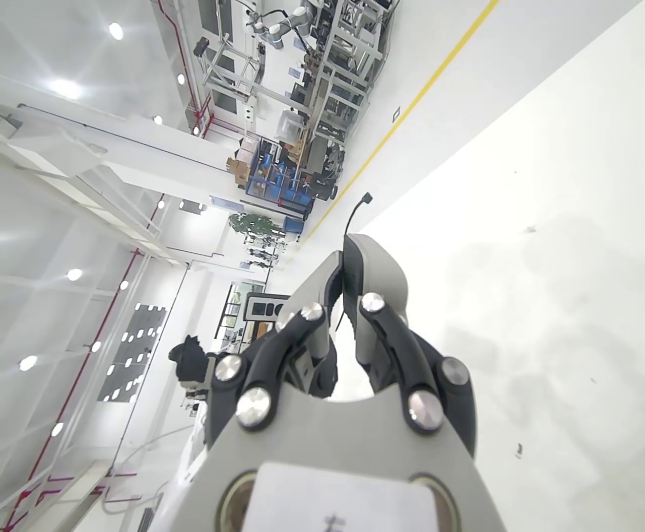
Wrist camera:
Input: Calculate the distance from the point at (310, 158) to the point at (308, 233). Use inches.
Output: 59.1 inches.
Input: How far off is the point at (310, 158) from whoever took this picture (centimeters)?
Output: 393.6 centimeters.
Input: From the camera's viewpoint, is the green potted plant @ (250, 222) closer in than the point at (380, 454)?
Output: No.
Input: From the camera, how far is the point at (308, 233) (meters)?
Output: 4.760 meters.
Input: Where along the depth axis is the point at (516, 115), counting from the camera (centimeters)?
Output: 29.0 centimeters.
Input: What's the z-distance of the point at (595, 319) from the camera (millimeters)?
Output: 177 millimeters.
